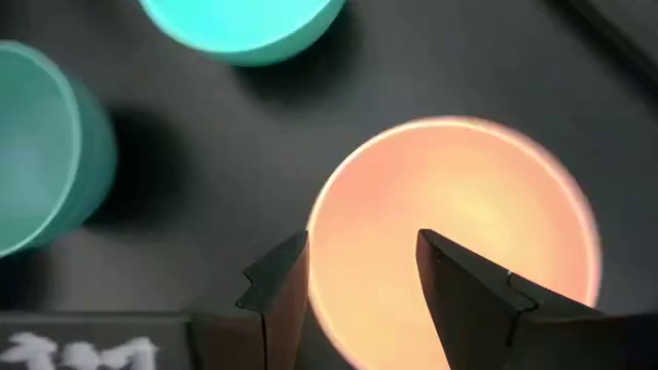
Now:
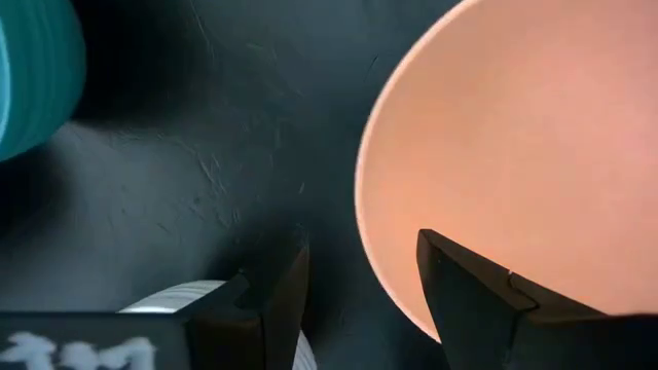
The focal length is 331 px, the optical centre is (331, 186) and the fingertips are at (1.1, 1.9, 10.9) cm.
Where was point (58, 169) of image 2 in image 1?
[52, 268]
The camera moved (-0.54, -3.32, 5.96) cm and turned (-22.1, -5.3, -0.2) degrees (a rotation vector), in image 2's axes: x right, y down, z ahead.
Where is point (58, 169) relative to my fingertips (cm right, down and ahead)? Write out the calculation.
Same point in image 1: (52, 268)
Lens distortion: small
With the camera's turn undone = (52, 268) rotated by (22.1, 5.3, 0.2) degrees = (105, 136)
Disparity in x = 105 − 58 = 47 px
Pixels from centre = 105 − 331 = -226 px
Depth = (focal length × move right − pixels from centre × move ahead) / disparity = (331 × (-0.54) − (-226) × 5.96) / 47 = (-178.74 − (-1346.96)) / 47 = 1168.22 / 47 = 24.9 cm
Right of the camera ≈ -20.9 cm
Down from the camera ≈ -1.3 cm
From the fingertips = (right, down, depth) − fingertips = (-20.9, -1.3, 24.9) − (1.1, 1.9, 10.9) = (-22.0, -3.2, 14.0) cm
Between the fingers? no
